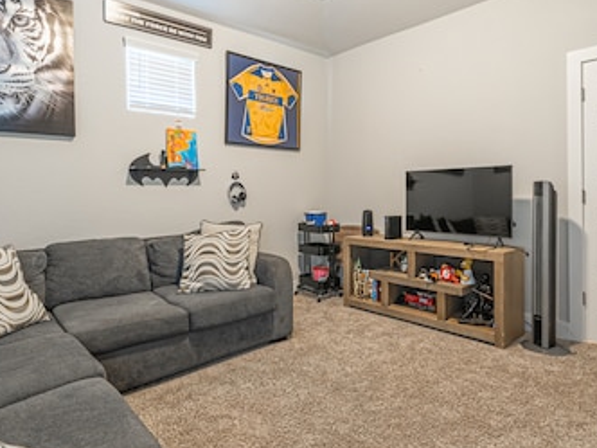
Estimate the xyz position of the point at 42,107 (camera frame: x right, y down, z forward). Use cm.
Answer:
(-180, -86, 293)

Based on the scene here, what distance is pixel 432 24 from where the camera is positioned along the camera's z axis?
3554 millimetres

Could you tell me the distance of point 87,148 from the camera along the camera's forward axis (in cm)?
320

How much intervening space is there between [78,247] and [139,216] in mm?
640

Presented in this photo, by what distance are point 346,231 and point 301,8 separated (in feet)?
7.75

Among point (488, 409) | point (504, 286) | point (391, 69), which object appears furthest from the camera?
point (391, 69)

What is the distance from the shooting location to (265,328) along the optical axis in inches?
117

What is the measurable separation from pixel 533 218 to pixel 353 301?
1.82 metres

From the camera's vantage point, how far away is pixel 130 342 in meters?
2.41

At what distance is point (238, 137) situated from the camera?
395 centimetres

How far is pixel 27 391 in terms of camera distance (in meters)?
1.69

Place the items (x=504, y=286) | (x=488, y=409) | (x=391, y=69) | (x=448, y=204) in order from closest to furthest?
(x=488, y=409)
(x=504, y=286)
(x=448, y=204)
(x=391, y=69)

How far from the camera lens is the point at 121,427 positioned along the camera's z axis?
4.67 ft

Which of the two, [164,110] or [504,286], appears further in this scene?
[164,110]

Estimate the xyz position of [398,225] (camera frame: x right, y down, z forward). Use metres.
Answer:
(0.99, -0.01, 3.73)

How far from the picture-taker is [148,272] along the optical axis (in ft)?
10.3

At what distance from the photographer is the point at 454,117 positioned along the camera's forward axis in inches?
138

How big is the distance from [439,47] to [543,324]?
2.57m

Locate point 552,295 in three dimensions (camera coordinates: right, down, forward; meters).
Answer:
(1.80, 0.49, 2.67)

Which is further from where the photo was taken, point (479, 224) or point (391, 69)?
point (391, 69)

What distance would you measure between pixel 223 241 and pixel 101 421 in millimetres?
1739

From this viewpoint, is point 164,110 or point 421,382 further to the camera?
point 164,110

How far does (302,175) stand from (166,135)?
1.61 meters
